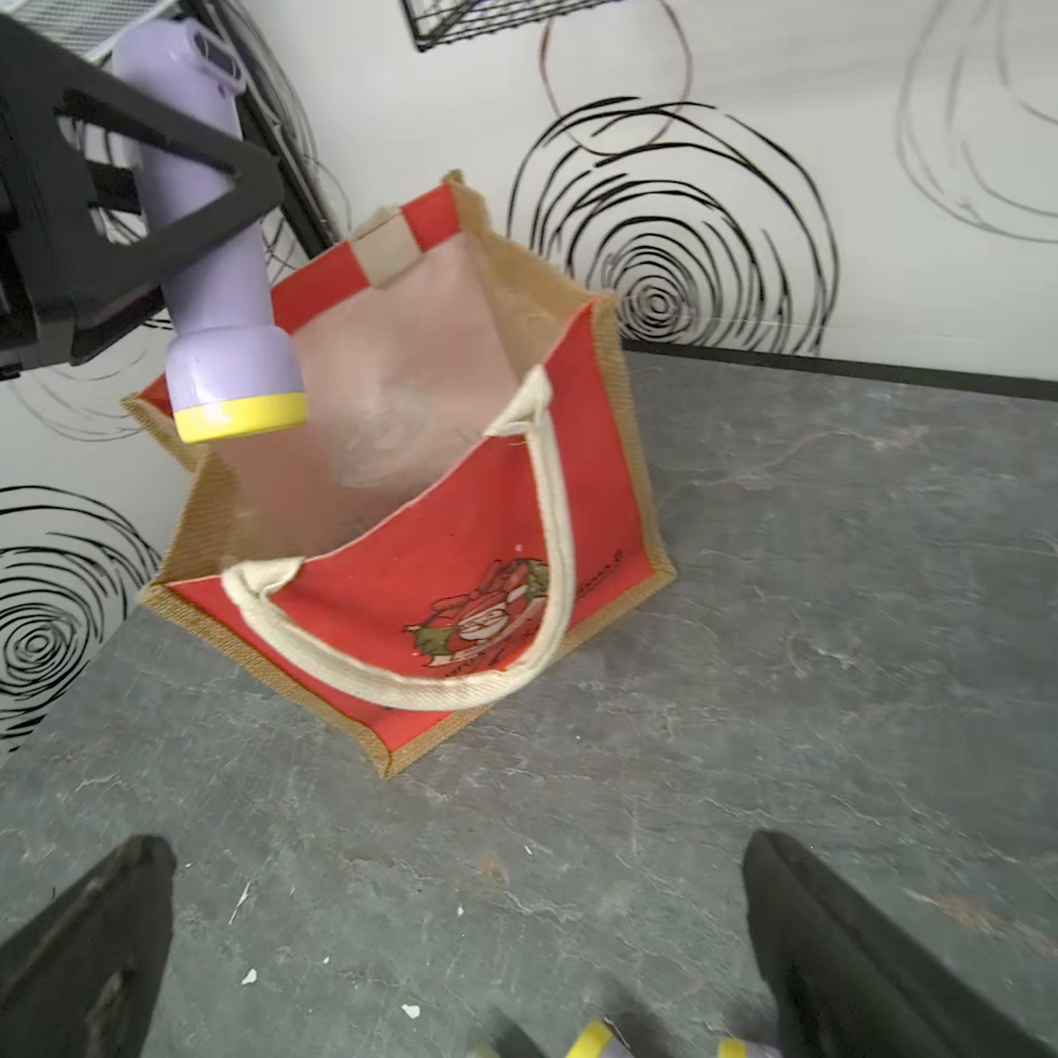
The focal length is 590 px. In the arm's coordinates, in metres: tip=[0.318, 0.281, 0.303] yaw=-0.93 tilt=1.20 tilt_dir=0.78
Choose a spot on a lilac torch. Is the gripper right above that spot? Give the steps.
Lilac torch: at (233, 358)
Spot straight below the gripper: (653, 1012)
Error right in the picture ≈ -0.080 m
Error up in the picture ≈ 0.148 m
Picture right, in the arm's axes = (cos(yaw), sin(yaw)) = (cos(-0.93), sin(-0.93)) = (0.598, -0.802)
Picture up, in the arm's axes = (-sin(yaw), cos(yaw)) = (0.802, 0.598)
Move = error right × picture right + error up × picture up = -0.080 × (0.598, -0.802) + 0.148 × (0.802, 0.598) = (0.071, 0.153) m
Target = tip + move = (0.318, 0.281) + (0.071, 0.153) = (0.389, 0.434) m
Length of the move = √(0.071² + 0.153²) = 0.169 m
Lined up (within 0.02 m)? 0.169 ≥ 0.02, so no
